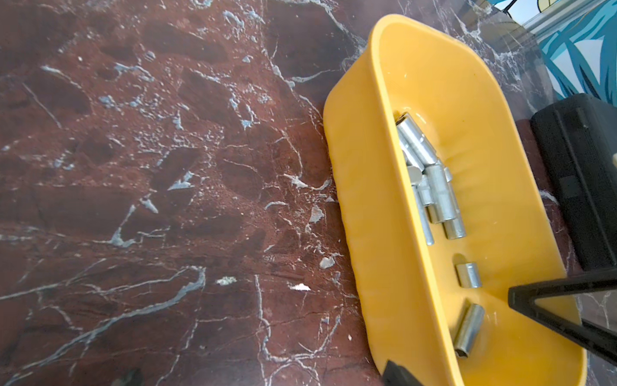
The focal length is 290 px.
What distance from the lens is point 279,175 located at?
198mm

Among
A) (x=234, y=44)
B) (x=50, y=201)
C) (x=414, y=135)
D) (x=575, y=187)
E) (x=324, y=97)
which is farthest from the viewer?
(x=575, y=187)

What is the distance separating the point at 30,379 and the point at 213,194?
4.38 inches

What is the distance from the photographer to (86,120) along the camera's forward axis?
0.135 meters

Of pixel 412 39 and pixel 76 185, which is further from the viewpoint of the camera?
pixel 412 39

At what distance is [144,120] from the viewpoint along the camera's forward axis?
15.4 centimetres

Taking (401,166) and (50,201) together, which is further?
(401,166)

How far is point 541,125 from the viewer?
1.634 ft

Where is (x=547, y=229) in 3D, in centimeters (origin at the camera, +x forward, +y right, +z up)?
(25.2, 18.1, -2.8)

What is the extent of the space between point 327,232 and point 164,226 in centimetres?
11.1

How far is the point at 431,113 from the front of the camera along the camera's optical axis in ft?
1.007

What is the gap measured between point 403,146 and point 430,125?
0.064m

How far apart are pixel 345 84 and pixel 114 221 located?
16.3 cm

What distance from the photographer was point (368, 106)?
185 mm

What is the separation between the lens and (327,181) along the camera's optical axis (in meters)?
0.223

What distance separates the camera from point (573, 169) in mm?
468

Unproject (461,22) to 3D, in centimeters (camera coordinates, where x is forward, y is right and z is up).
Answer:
(47.5, 21.4, 22.8)

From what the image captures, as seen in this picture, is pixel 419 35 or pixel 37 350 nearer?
pixel 37 350

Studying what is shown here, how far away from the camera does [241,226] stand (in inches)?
6.68

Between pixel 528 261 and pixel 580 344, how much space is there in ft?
0.197

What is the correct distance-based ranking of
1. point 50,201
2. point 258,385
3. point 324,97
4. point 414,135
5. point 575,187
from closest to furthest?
point 50,201 → point 258,385 → point 324,97 → point 414,135 → point 575,187

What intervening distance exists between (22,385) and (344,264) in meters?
0.179

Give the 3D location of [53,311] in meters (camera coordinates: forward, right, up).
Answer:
(0.105, -0.108, -0.047)
